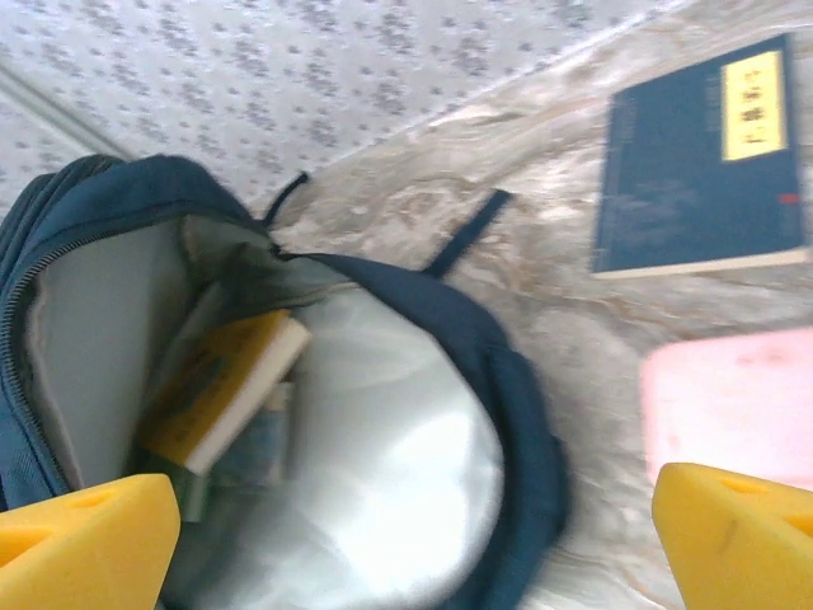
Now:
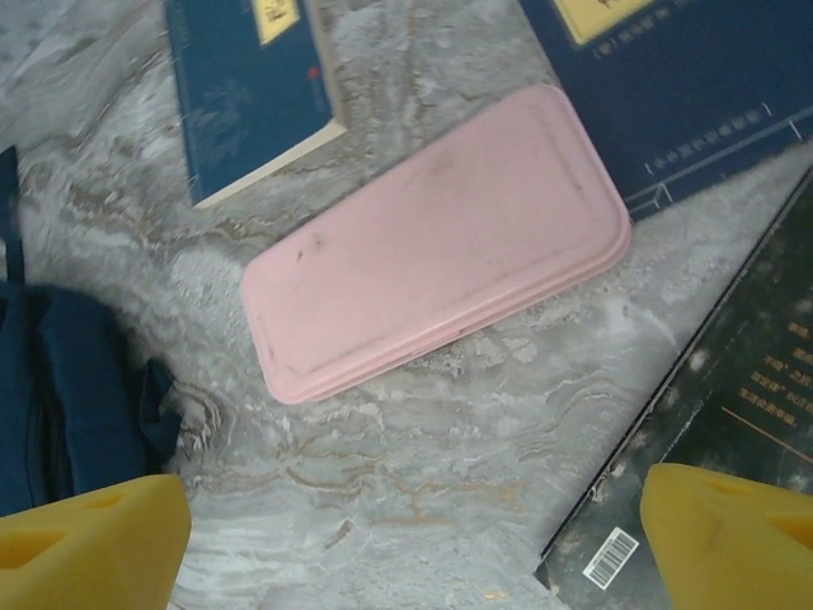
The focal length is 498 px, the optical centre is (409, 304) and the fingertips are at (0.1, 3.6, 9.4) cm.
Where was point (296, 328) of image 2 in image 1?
[717, 429]
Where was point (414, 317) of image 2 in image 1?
out of view
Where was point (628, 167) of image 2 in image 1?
out of view
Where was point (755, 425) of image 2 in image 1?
out of view
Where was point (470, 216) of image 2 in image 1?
out of view
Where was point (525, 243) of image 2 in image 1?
out of view
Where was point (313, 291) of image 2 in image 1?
[754, 401]
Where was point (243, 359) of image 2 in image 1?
[596, 430]
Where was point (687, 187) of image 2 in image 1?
out of view
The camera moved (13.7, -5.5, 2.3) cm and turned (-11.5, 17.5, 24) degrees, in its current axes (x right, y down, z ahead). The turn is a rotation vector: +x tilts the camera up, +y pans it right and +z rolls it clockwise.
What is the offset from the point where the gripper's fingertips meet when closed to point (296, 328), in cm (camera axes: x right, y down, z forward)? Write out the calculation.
Match in image 1: (717, 429)
Lens distortion: small
With the camera's turn undone = (717, 429) rotated by (11.5, -17.5, -24) degrees = (538, 231)
Shift in x = 538 - 296 = 242 px
Pixels from centre = 538 - 409 = 129 px
Depth = (focal length * move right - pixels from centre * move ahead) / shift = (498 * 13.7 - 129 * 2.3) / 242 = (6822.6 - 296.7) / 242 = 6525.9 / 242 = 27.0 cm
Right of the camera = (x - centre x) * depth / focal length = (296 - 409) * 27.0 / 498 = -6.1 cm
Down from the camera = (y - centre y) * depth / focal length = (328 - 304) * 27.0 / 498 = 1.3 cm
From the fingertips = (right, down, depth) - fingertips = (-6.1, 1.3, 27.0) - (0.1, 3.6, 9.4) = (-6.2, -2.3, 17.6) cm
Between the fingers? no
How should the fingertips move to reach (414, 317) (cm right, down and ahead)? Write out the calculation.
Match in image 1: out of view, so can't triangulate
Depth ~ 23.4 cm
Right of the camera = (x - centre x) * depth / focal length = (414 - 409) * 23.4 / 498 = 0.2 cm
Down from the camera = (y - centre y) * depth / focal length = (317 - 304) * 23.4 / 498 = 0.6 cm
From the fingertips = (right, down, depth) - fingertips = (0.2, 0.6, 23.4) - (0.1, 3.6, 9.4) = (0.1, -3.0, 14.0) cm
Between the fingers? no
